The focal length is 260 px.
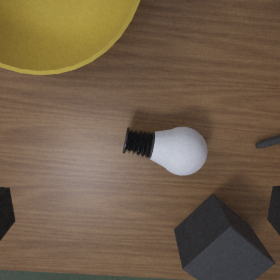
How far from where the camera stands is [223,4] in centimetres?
22.7

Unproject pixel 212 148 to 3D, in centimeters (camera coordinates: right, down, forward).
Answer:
(7.5, 0.9, 26.6)

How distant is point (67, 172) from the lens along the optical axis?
27.3 centimetres

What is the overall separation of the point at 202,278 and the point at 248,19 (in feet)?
0.786

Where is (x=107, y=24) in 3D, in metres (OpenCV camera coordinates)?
(-0.026, -0.094, 0.211)

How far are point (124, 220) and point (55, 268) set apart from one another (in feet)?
0.343

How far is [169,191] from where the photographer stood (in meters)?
0.280

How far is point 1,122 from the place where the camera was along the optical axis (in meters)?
0.257

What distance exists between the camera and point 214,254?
9.09 inches

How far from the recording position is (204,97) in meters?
0.251

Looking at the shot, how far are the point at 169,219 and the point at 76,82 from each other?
0.176 m

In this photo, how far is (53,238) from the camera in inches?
11.65

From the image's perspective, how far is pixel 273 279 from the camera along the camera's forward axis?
31.6 cm
